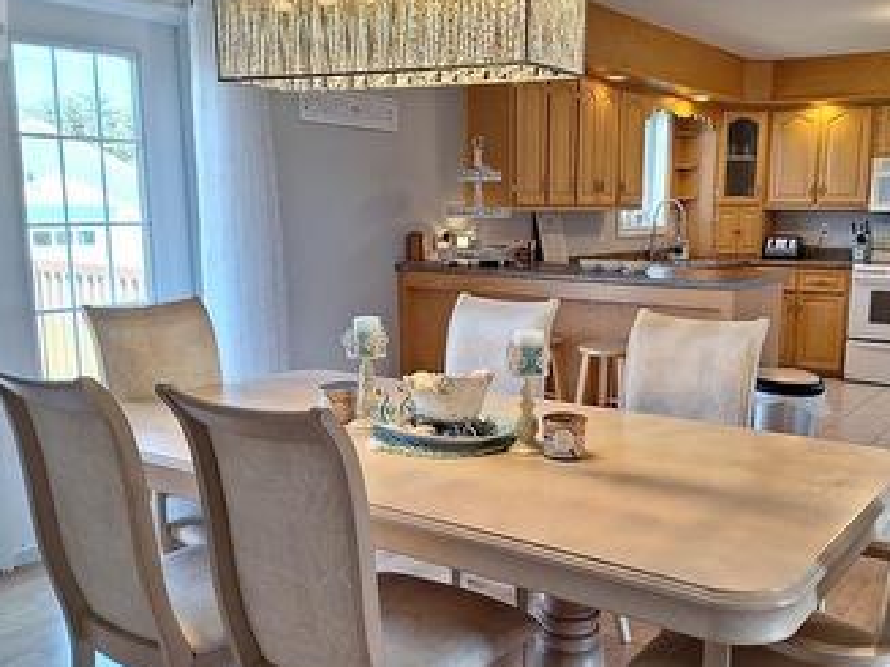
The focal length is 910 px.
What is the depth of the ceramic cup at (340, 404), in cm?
243.4
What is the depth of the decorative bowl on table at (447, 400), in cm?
224.4
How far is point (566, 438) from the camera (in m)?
2.113
